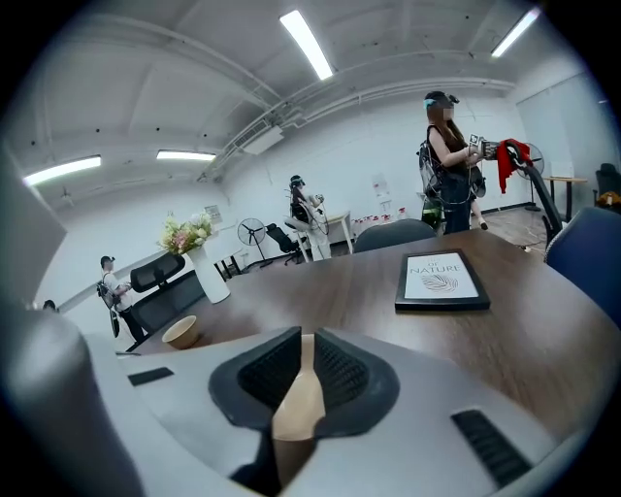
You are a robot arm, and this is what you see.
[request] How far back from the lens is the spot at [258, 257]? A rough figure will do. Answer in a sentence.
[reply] Its depth is about 4.1m.
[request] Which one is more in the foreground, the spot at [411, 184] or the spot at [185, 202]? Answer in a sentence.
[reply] It's the spot at [411, 184].
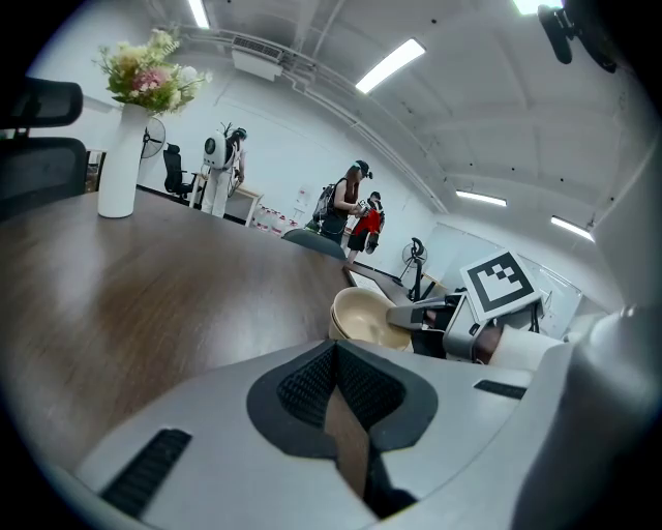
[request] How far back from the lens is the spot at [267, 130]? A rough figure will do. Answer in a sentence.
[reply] Its depth is about 2.2m.
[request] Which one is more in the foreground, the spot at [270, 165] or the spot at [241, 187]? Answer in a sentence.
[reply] It's the spot at [241, 187].
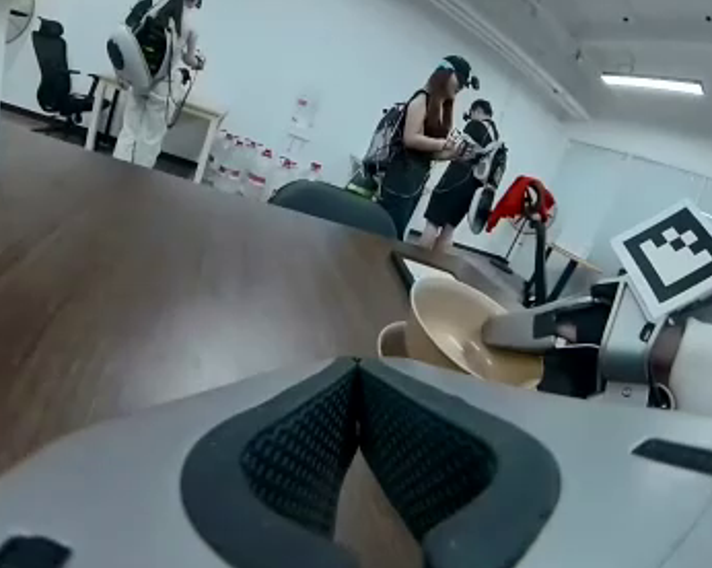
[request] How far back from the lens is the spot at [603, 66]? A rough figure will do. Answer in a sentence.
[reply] Its depth is about 3.0m.
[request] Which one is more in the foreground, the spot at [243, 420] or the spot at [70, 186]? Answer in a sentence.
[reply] It's the spot at [243, 420].
